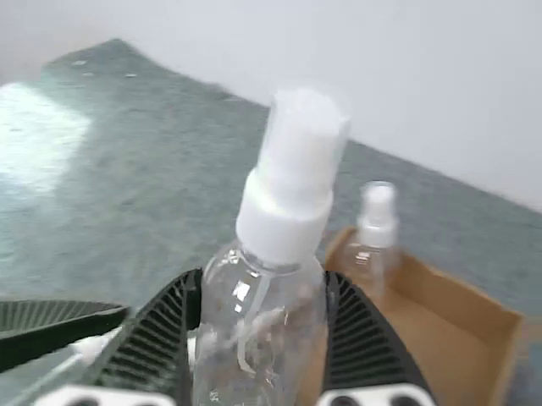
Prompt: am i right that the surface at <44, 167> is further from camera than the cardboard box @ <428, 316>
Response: Yes.

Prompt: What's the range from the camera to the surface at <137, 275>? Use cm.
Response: Depth: 41.6 cm.

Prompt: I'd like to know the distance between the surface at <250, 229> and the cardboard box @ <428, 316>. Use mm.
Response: My estimate is 354 mm.

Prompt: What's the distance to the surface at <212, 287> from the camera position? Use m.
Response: Its depth is about 0.118 m.

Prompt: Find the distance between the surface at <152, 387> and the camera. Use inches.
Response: I'd estimate 3.2 in.

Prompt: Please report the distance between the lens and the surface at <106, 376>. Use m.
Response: 0.080 m or so.

